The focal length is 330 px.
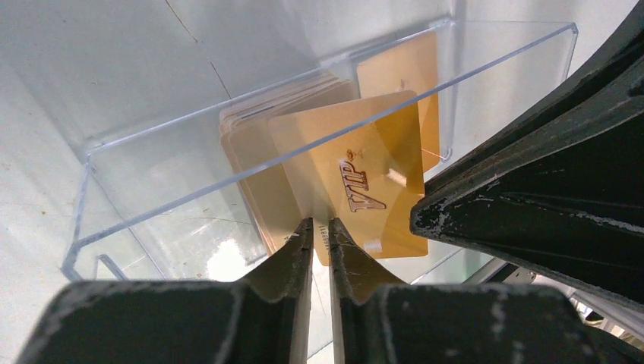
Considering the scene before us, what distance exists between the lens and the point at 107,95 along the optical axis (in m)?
0.113

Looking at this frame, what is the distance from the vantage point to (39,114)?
10.6 centimetres

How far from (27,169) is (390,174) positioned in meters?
0.129

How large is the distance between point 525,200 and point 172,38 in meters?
0.132

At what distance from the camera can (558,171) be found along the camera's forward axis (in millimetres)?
95

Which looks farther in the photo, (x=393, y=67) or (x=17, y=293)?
(x=393, y=67)

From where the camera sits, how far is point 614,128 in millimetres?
84

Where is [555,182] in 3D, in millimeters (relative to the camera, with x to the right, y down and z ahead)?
(69, 0, 97)

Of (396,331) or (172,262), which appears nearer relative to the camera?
(396,331)

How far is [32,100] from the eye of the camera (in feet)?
0.339

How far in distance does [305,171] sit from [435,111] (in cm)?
10.6

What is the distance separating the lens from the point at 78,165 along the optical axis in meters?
0.118

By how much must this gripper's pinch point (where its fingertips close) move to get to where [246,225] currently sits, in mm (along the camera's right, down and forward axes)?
(-38, 3, 17)

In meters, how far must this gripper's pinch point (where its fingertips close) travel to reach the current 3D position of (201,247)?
0.060

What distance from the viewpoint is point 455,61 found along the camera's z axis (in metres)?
0.192

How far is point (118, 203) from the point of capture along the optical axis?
0.130 meters

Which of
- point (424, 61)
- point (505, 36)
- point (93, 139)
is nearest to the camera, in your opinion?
point (93, 139)

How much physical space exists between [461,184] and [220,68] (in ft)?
0.330

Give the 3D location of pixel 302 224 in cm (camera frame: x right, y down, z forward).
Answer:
(-0.9, 1.7, 13.1)

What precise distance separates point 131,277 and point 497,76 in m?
0.247

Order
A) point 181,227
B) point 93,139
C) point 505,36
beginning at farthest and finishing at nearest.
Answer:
point 505,36, point 181,227, point 93,139

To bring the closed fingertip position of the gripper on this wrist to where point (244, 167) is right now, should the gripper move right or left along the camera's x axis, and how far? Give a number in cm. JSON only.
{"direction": "left", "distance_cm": 2.9}

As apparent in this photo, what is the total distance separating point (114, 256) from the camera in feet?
0.454

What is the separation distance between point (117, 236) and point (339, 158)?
9.8 cm

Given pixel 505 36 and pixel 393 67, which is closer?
pixel 393 67

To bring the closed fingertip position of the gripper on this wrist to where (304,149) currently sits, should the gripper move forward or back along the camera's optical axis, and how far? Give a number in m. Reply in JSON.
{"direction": "back", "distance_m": 0.025}

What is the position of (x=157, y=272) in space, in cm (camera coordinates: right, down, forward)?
(-7.8, 4.2, 15.2)
